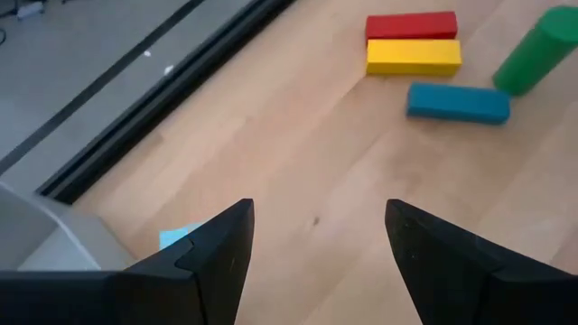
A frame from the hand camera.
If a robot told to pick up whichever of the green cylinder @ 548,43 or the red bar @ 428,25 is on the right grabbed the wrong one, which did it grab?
The red bar
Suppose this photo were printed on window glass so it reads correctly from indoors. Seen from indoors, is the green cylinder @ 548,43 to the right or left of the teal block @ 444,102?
Right
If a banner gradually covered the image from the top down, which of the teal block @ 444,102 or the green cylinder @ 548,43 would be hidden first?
The green cylinder
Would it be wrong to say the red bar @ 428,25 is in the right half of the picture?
No
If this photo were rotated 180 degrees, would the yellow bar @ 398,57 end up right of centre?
No
